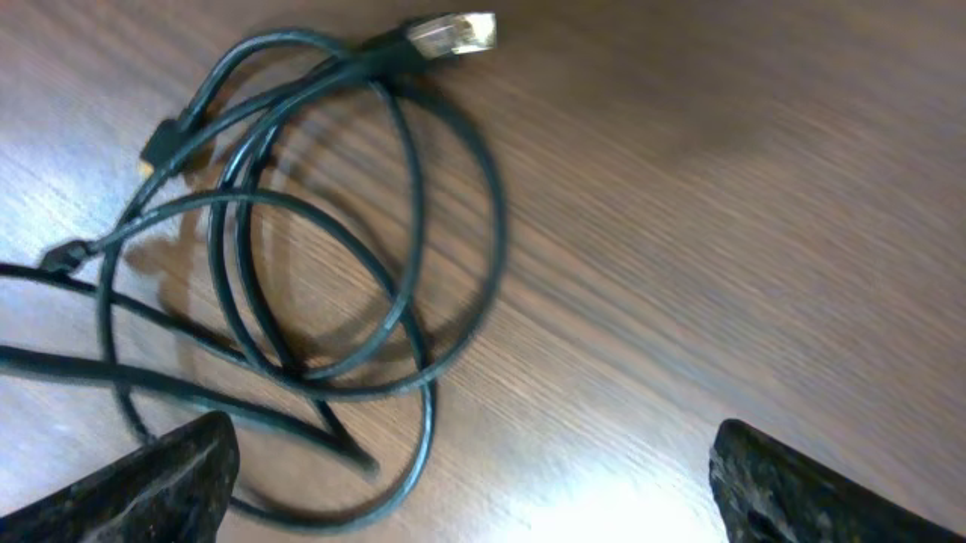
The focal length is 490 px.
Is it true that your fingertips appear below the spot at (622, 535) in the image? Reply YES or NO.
NO

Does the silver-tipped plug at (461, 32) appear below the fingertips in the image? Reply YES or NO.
NO

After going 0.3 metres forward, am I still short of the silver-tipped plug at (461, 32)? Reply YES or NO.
NO

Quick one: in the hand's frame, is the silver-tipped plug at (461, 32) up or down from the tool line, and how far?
up 0.076 metres

